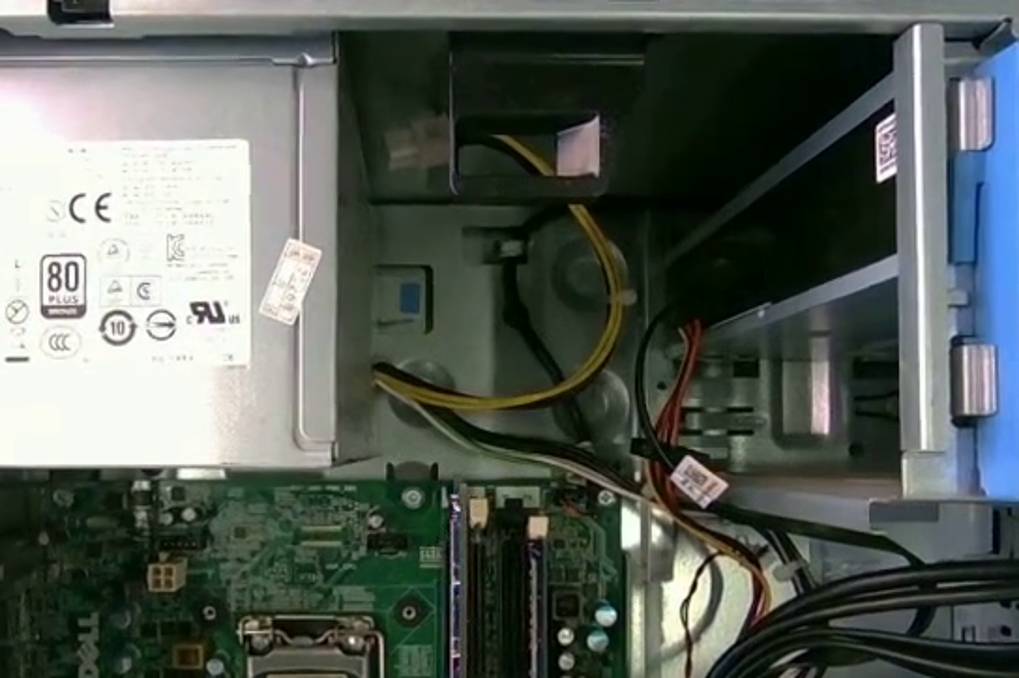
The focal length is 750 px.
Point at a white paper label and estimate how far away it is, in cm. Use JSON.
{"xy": [293, 276], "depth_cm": 13.8}
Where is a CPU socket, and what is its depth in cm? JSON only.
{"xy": [310, 663], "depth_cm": 27.3}
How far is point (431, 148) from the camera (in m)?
0.208
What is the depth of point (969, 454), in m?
0.135
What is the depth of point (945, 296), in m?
0.133
